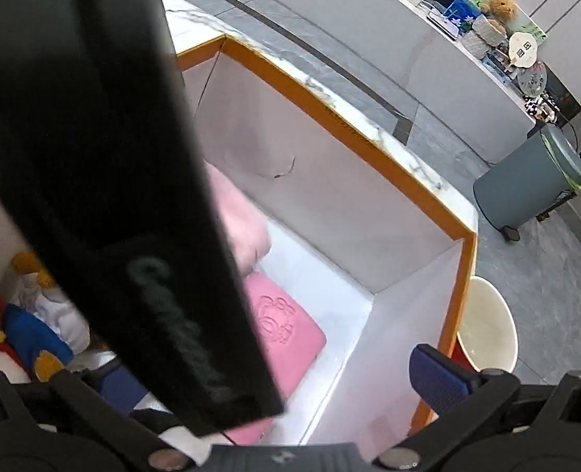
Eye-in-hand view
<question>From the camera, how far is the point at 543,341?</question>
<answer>Its depth is about 114.9 cm.</answer>
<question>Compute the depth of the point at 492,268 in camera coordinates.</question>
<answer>I'd say 118.2 cm.</answer>
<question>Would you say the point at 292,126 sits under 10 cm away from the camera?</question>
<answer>no</answer>
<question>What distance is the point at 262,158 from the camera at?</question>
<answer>Maybe 28.1 cm.</answer>
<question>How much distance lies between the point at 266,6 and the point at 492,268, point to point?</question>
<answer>About 127.5 cm apart.</answer>
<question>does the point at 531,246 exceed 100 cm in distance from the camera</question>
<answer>yes</answer>
